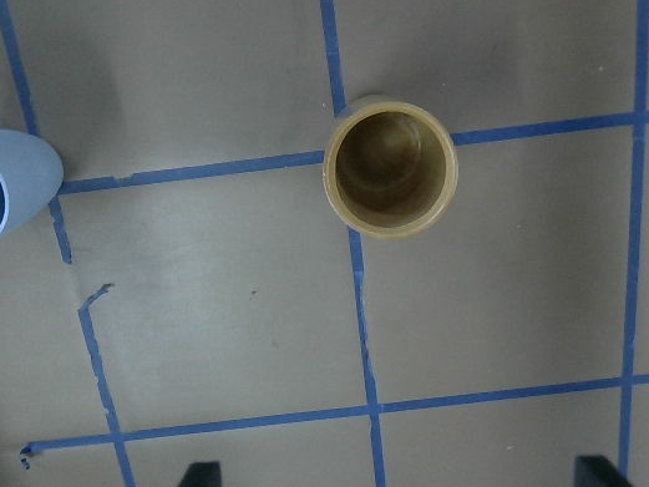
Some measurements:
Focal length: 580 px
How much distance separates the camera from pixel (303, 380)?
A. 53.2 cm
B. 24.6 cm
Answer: A
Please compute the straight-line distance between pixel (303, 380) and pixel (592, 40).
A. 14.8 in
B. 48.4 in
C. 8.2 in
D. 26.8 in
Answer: A
